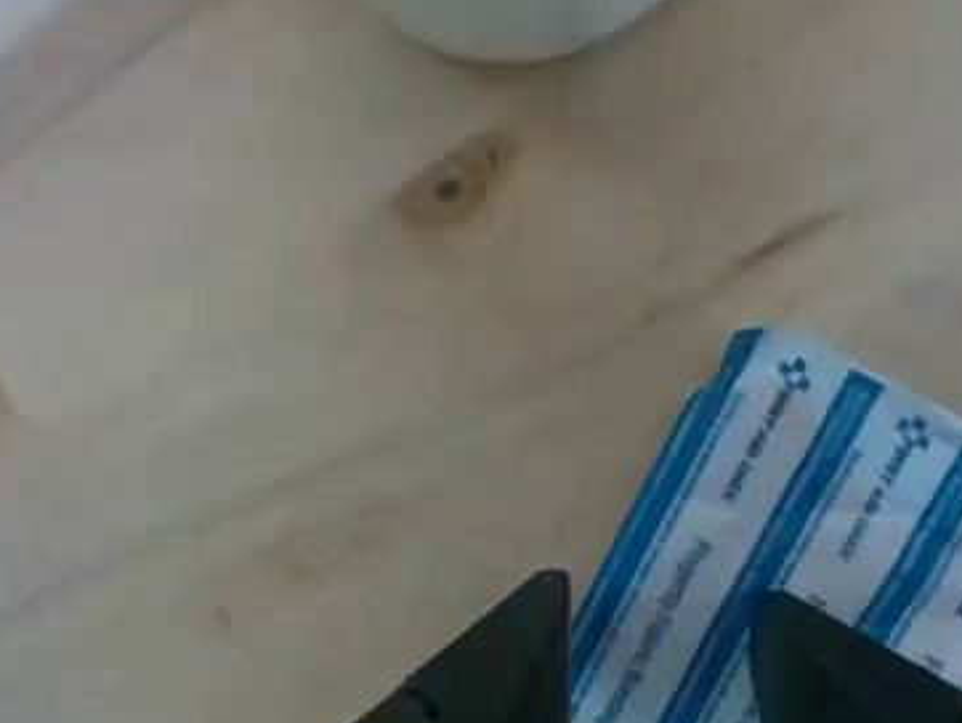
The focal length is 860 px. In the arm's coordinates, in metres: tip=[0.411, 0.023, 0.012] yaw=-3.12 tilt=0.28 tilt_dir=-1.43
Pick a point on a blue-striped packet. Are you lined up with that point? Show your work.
Blue-striped packet: at (665, 628)
Where the gripper would land: (656, 622)
Error right in the picture ≈ 0.002 m
Error up in the picture ≈ -0.001 m
Picture right, in the arm's axes = (cos(yaw), sin(yaw)) = (cos(-3.12), sin(-3.12)) = (-1.000, -0.022)
Picture up, in the arm's axes = (-sin(yaw), cos(yaw)) = (0.022, -1.000)
Move = error right × picture right + error up × picture up = 0.002 × (-1.000, -0.022) + (-0.001) × (0.022, -1.000) = (-0.002, 0.001) m
Goal = tip + move = (0.411, 0.023) + (-0.002, 0.001) = (0.409, 0.024) m
Length of the move = √((-0.002)² + 0.001²) = 0.002 m
Lined up (within 0.02 m)? 0.002 < 0.02, so yes
